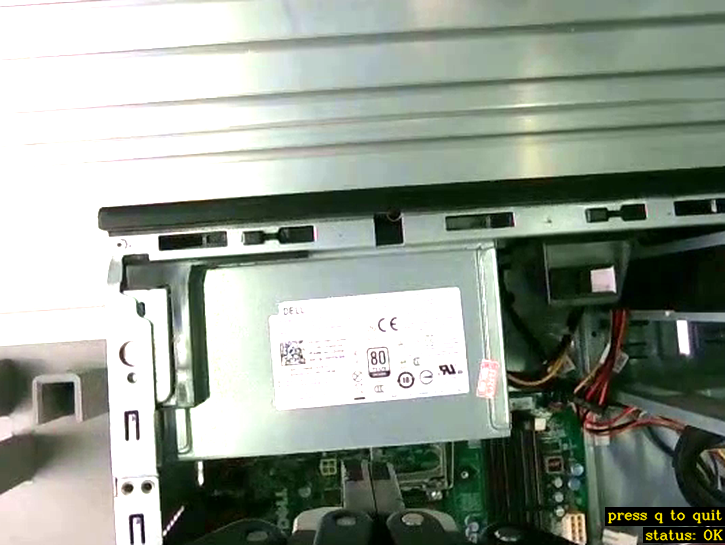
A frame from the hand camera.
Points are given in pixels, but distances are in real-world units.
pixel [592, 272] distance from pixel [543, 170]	18.4 cm
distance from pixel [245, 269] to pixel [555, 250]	12.8 cm
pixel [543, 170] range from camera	39.3 cm
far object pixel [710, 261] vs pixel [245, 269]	pixel [710, 261]
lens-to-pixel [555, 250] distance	22.6 cm
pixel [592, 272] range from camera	22.7 cm
